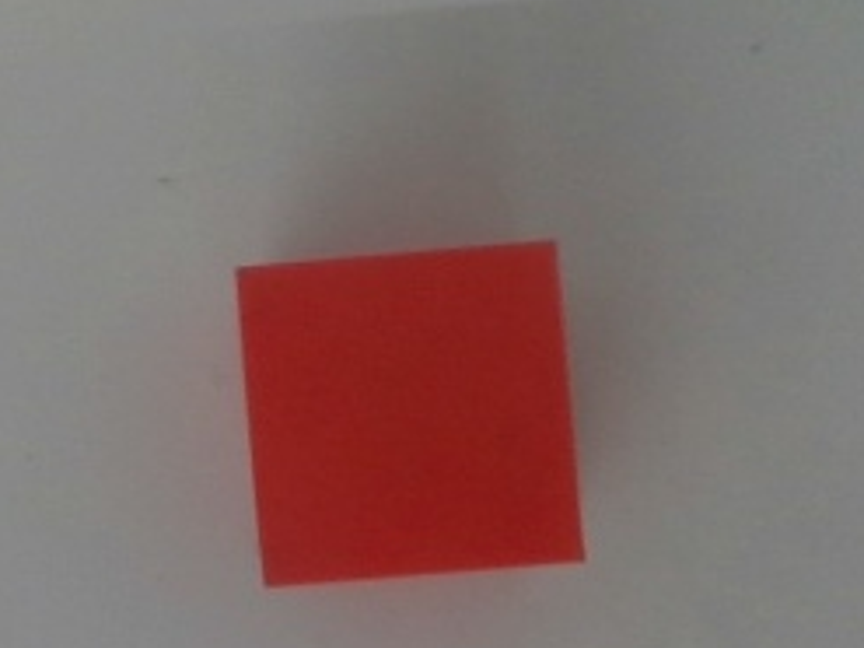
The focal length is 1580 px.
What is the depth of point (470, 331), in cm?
23.9
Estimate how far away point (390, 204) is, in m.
0.291
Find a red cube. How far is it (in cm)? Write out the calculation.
Pixel: (407, 411)
Endpoints: (396, 252), (424, 576)
Apparent size = √((424 − 396)² + (576 − 252)²) = 325 px
True size ≈ 4.9 cm
Distance from the camera = focal length × true size ÷ apparent size = 1580 × 4.9 ÷ 325 = 23.8 cm
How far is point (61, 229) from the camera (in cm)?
29.2
